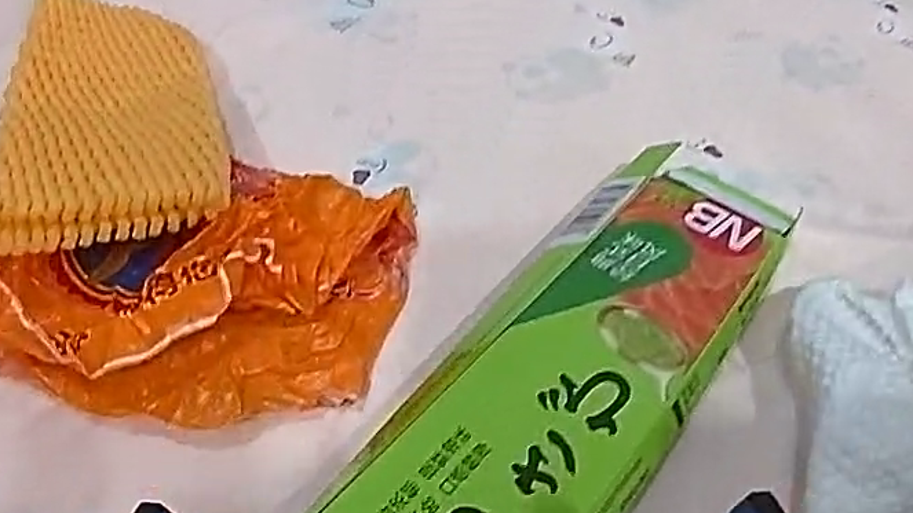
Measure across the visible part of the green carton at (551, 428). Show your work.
Real size ≈ 5.2 cm
Edges: (454, 346), (635, 499)
Apparent size = sqrt((635 - 454)^2 + (499 - 346)^2) = 237 px
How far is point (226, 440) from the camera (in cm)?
20.3
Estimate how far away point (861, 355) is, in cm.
18.8
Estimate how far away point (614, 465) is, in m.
0.173
